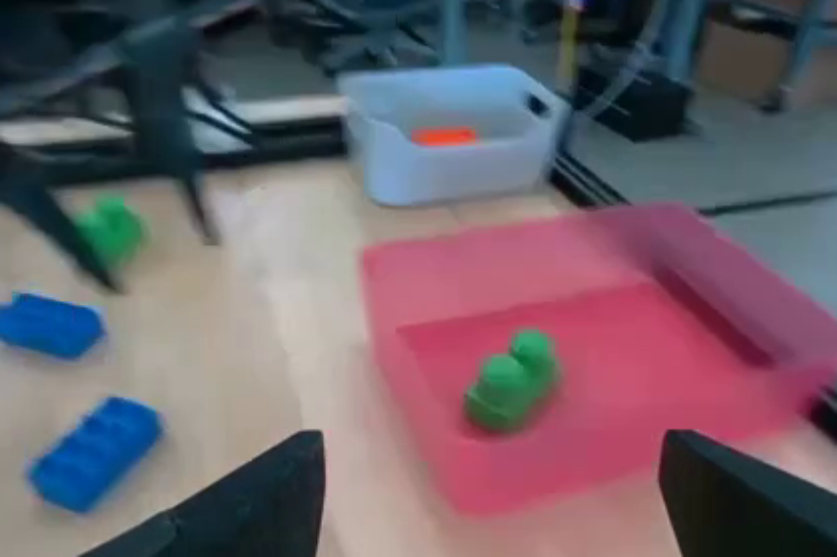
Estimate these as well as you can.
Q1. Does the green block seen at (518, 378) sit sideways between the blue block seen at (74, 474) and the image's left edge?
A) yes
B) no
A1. B

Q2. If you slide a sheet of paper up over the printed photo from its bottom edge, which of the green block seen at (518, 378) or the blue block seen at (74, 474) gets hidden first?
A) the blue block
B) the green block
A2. A

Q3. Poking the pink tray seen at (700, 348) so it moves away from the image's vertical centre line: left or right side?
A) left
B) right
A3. A

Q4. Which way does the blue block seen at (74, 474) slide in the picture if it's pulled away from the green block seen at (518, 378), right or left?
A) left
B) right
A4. A

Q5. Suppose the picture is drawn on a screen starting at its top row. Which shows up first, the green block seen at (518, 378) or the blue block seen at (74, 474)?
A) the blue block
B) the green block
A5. B

